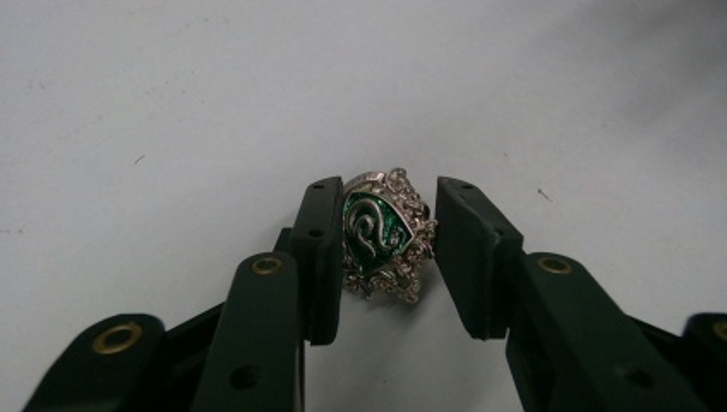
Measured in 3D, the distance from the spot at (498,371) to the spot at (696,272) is 3 inches.
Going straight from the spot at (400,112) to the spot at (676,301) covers 4 inches.
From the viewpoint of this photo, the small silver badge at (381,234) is 4 inches away.
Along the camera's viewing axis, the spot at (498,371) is 4 inches out.
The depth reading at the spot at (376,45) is 6 inches.
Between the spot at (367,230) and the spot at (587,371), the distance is 2 inches.
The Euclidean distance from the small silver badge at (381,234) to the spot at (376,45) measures 4 inches.
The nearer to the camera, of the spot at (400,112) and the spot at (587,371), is the spot at (587,371).
